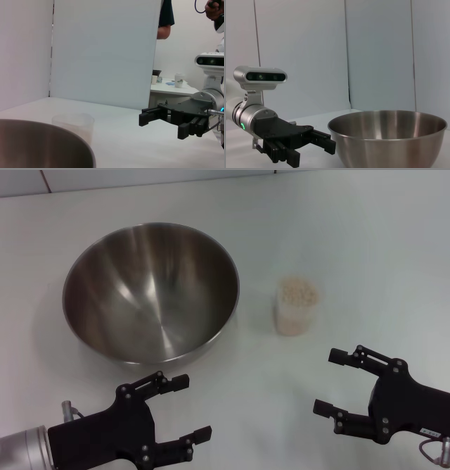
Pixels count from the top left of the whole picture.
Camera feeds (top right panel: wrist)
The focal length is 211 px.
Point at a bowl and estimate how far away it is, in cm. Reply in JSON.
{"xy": [389, 143], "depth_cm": 32.3}
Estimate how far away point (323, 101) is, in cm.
100.2
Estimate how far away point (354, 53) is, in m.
1.00
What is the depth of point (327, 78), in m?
1.01
